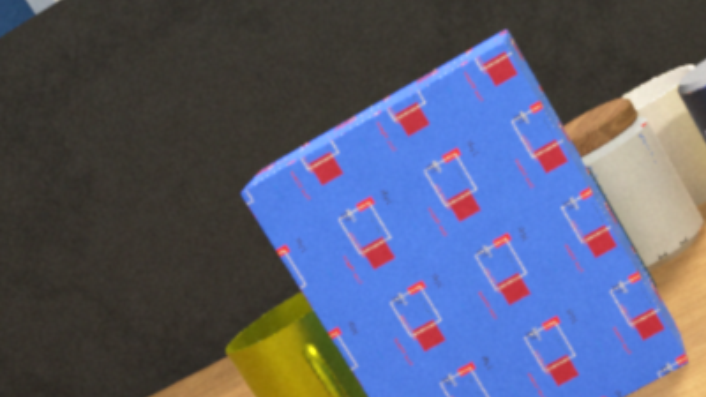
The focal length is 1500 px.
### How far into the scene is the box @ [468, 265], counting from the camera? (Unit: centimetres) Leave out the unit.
83.7

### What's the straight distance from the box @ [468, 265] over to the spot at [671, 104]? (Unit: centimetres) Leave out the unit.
33.5

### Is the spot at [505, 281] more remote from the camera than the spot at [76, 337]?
nope

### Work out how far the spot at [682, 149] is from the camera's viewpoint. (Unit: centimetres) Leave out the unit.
111.2

